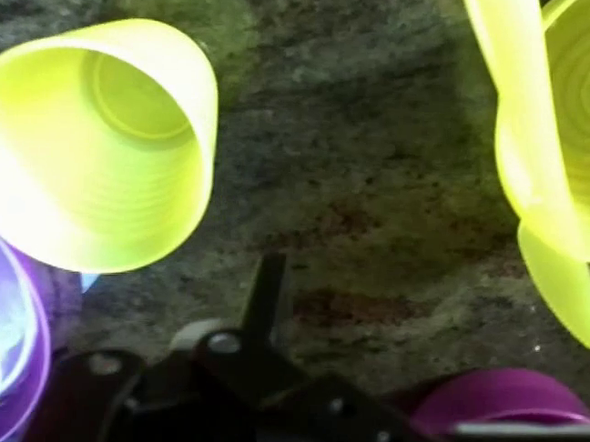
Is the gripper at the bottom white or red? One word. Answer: Black
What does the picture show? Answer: Yellow and purple plastic items sit on a dark stone-like surface, with a black gripper at the bottom edge.
camera to the point at x=533, y=145 distance pls Answer: roughly 0.228 m
Work out which of point x=106, y=346 and point x=452, y=75 is closer to the camera. Answer: point x=452, y=75
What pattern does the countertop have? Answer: Mottled, stone-like speckles
Tell me the distance from the viewpoint to point x=236, y=182. Answer: roughly 0.303 m
Is the tapered yellow plastic cup at x=86, y=153 nearer the camera than the round purple plastic bowl at x=500, y=398, or is it the reverse? Answer: the tapered yellow plastic cup
